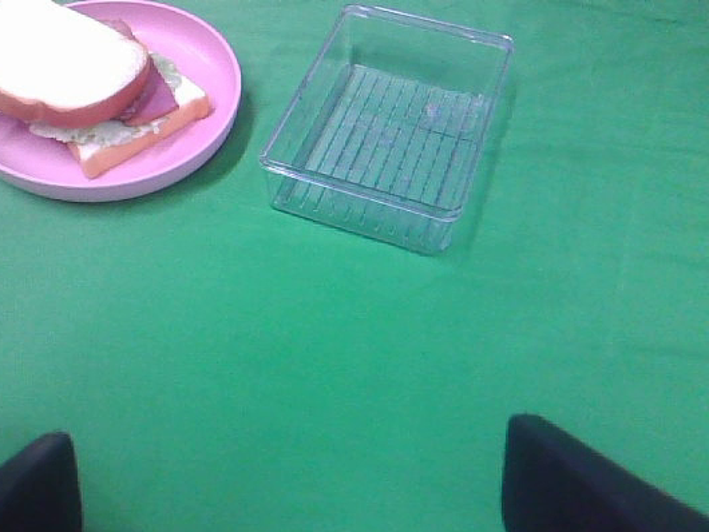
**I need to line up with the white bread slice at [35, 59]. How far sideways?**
left 15.9 centimeters

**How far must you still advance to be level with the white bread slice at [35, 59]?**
39.0 centimeters

